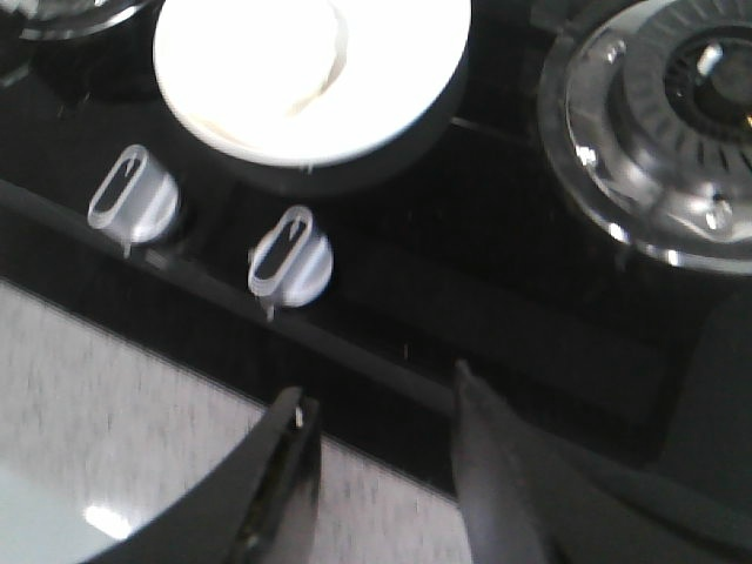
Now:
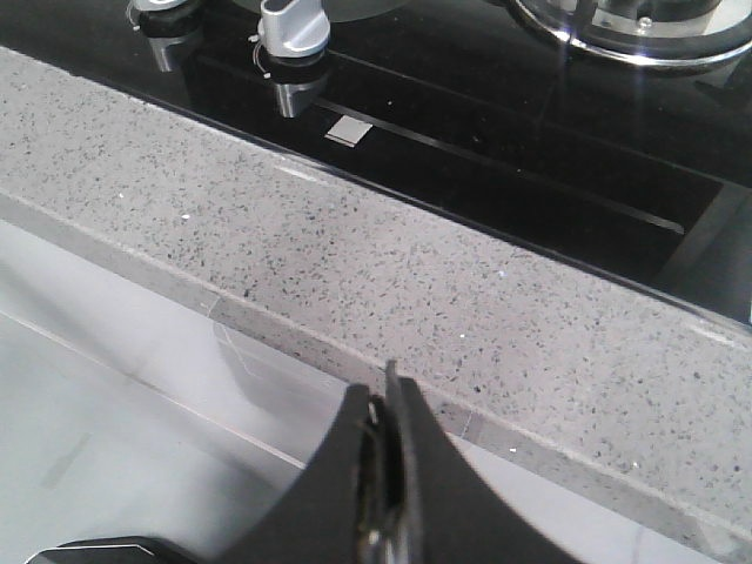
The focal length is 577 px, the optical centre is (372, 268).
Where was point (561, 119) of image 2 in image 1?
[610, 373]
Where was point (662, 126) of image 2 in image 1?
[737, 382]
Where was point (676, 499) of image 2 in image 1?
out of view
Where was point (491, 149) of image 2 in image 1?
[526, 423]
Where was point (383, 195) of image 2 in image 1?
[404, 487]
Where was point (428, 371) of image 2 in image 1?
out of view
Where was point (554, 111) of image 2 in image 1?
[602, 359]
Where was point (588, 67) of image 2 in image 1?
[647, 283]
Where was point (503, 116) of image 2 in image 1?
[540, 370]
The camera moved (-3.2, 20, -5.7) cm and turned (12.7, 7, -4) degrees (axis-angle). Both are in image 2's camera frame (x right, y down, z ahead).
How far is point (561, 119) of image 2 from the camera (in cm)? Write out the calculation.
Match in image 1: (610, 373)
Lens distortion: small
Without the rotation = (610, 373) rotated by (-12.7, -7, 4) degrees = (532, 520)
Shift in y = 520 - 119 = 401 px
Pixels from centre = 520 - 268 = 252 px
Depth = (focal length * move down - pixels from centre * move ahead) / shift = (577 * 20 - 252 * (-5.7)) / 401 = (11540 - (-1436.4)) / 401 = 12976.4 / 401 = 32.4 cm
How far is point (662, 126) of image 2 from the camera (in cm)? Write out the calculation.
Match in image 1: (737, 382)
Lens distortion: small
Without the rotation = (737, 382) rotated by (-12.7, -7, 4) degrees = (654, 534)
Shift in y = 534 - 126 = 408 px
Pixels from centre = 534 - 268 = 266 px
Depth = (focal length * move down - pixels from centre * move ahead) / shift = (577 * 20 - 266 * (-5.7)) / 408 = (11540 - (-1516.2)) / 408 = 13056.2 / 408 = 32.0 cm
